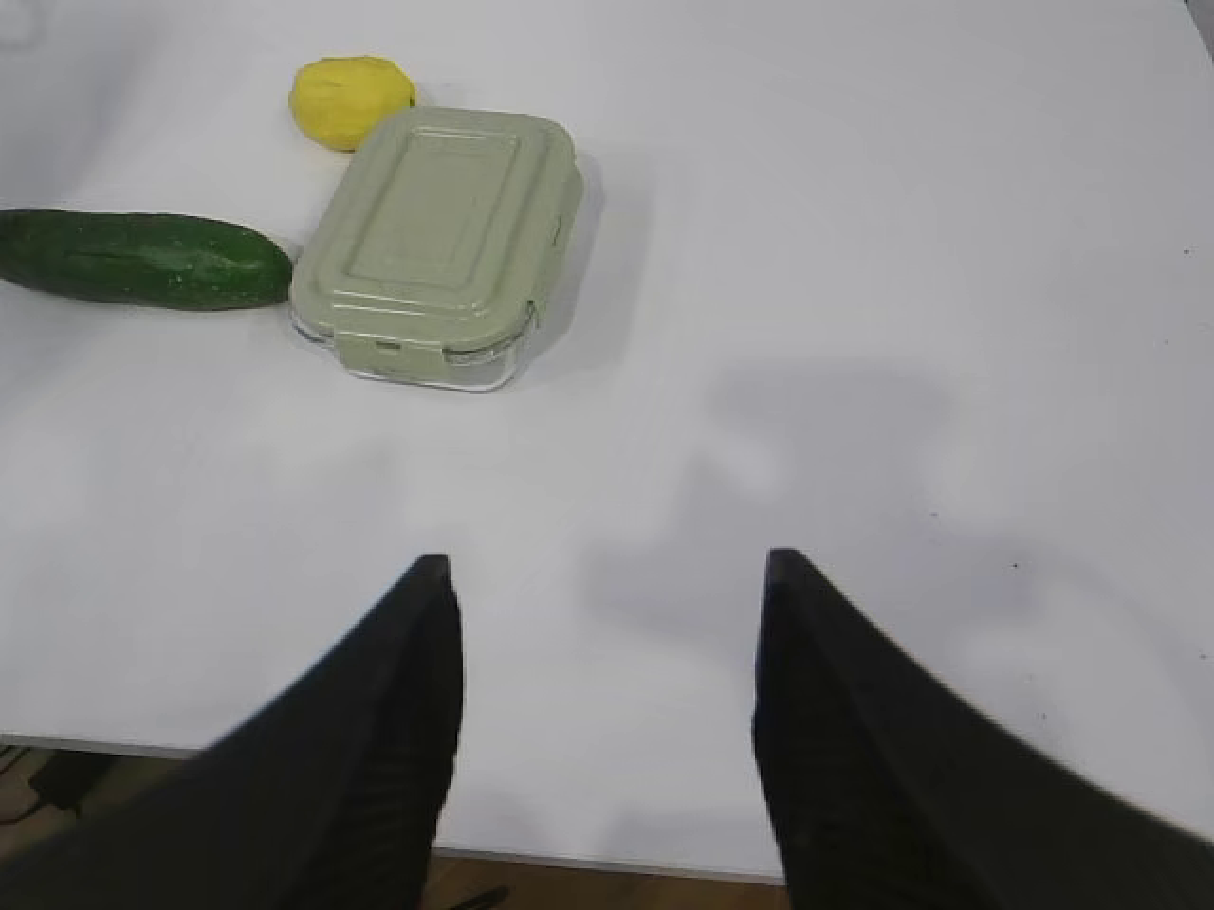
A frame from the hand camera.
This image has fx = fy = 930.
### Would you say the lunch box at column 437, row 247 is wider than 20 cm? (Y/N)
N

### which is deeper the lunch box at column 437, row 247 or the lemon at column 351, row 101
the lemon

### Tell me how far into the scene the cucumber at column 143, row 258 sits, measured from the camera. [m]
0.435 m

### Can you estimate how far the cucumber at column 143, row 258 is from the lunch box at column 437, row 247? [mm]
145 mm

